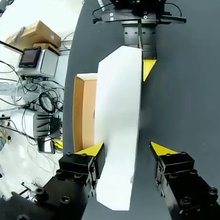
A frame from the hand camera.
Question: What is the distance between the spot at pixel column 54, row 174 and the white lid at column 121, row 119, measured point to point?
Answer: 1.575 m

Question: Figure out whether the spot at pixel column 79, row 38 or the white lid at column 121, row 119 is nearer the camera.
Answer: the white lid at column 121, row 119

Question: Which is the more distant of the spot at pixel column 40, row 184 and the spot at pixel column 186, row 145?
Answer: the spot at pixel column 40, row 184

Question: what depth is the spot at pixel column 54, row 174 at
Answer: 1.257 m

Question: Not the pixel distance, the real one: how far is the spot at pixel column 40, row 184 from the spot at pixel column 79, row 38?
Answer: 1.930 m

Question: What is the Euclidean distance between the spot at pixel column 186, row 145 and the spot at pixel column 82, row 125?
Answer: 0.274 m

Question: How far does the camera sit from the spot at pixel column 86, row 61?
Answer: 0.305 m

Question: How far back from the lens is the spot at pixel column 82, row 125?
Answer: 0.310 m

